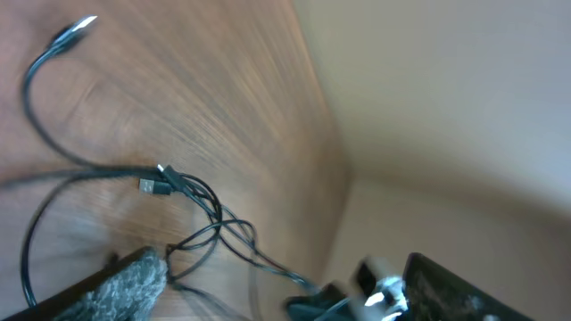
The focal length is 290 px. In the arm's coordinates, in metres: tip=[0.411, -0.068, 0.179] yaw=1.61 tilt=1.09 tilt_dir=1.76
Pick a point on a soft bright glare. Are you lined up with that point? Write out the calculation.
Soft bright glare: at (377, 297)
Where the gripper would land if lowered straight down: (12, 166)
Error right in the image ≈ 0.214 m
Error up in the image ≈ -0.191 m
Image right, in the arm's axes = (cos(yaw), sin(yaw)) = (cos(1.61), sin(1.61)) = (-0.039, 0.999)
Image up, in the arm's axes = (-sin(yaw), cos(yaw)) = (-0.999, -0.039)
Move = error right · image right + error up · image up = 0.214 · (-0.039, 0.999) + (-0.191) · (-0.999, -0.039) = (0.182, 0.221) m
Goal = tip + move = (0.411, -0.068) + (0.182, 0.221) = (0.593, 0.153) m
Length of the move = √(0.182² + 0.221²) = 0.286 m
Lined up (within 0.02 m)? 0.286 ≥ 0.02, so no
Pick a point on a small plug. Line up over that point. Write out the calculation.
Small plug: at (68, 37)
Where the gripper would land if lowered straight down: (12, 166)
Error right in the image ≈ 0.047 m
Error up in the image ≈ 0.079 m
Image right, in the arm's axes = (cos(yaw), sin(yaw)) = (cos(1.61), sin(1.61)) = (-0.039, 0.999)
Image up, in the arm's axes = (-sin(yaw), cos(yaw)) = (-0.999, -0.039)
Move = error right · image right + error up · image up = 0.047 · (-0.039, 0.999) + 0.079 · (-0.999, -0.039) = (-0.081, 0.044) m
Goal = tip + move = (0.411, -0.068) + (-0.081, 0.044) = (0.330, -0.024) m
Length of the move = √((-0.081)² + 0.044²) = 0.092 m
Lined up to begin with (within 0.02 m)? 0.092 ≥ 0.02, so no
